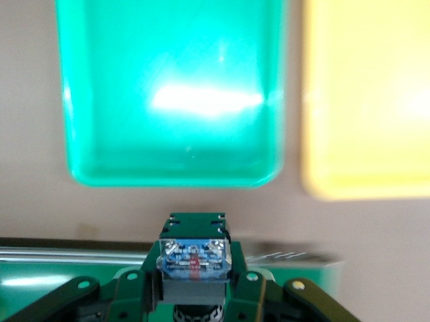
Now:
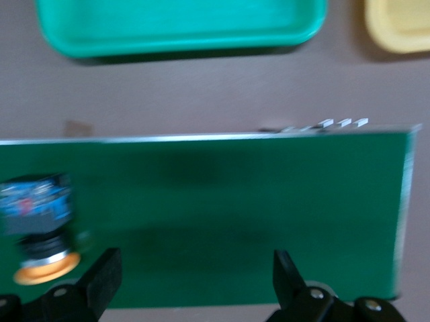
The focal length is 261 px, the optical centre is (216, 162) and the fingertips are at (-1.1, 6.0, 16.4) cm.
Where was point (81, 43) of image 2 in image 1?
[98, 177]
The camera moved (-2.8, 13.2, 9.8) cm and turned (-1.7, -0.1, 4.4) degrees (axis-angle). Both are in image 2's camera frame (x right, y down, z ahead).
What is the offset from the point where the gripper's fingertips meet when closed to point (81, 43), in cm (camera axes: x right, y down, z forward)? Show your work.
In image 1: (98, 177)
Lens distortion: small
Corrected for the turn = (98, 177) rotated by (1.7, 0.1, -4.4) degrees = (100, 178)
Parallax in y = 178 − 43 = 135 px
Pixels from centre = 178 − 162 = 16 px
Depth = (focal length × move down − pixels from centre × move ahead) ÷ parallax = (261 × 13.2 − 16 × 9.8) ÷ 135 = (3445.2 − 156.8) ÷ 135 = 3288.4 ÷ 135 = 24.4 cm
Right of the camera ≈ -12.8 cm
Down from the camera ≈ -11.2 cm
Offset = (right, down, depth) − fingertips = (-12.8, -11.2, 24.4) − (-1.1, 6.0, 16.4) = (-11.7, -17.2, 8.0) cm
Would the fingertips close on that exact spot? no
